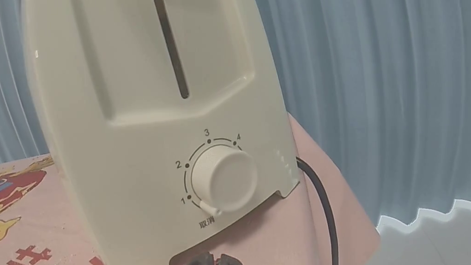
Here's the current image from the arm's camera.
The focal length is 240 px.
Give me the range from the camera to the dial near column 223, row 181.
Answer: 10 cm
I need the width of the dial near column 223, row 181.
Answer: 3 cm
